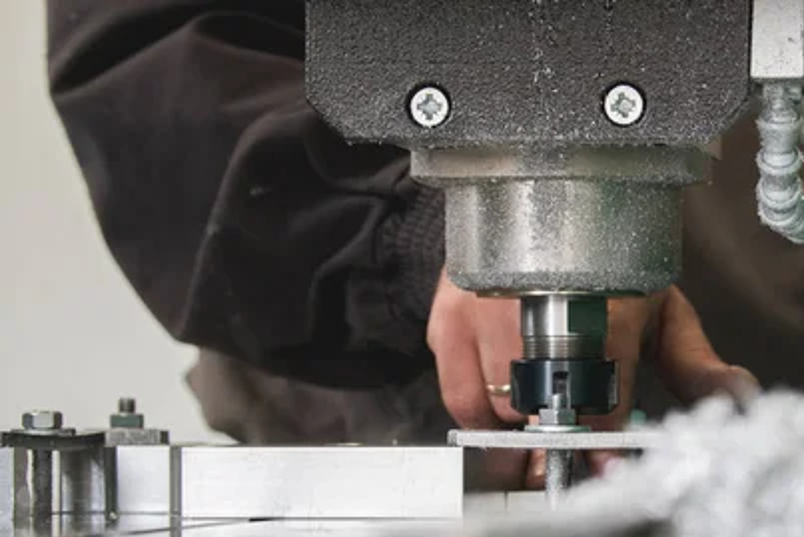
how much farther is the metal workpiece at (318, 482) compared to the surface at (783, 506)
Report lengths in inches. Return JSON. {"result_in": 6.6}
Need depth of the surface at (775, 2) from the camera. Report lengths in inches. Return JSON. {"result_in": 24.6}
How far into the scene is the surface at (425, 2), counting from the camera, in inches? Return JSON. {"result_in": 24.8}
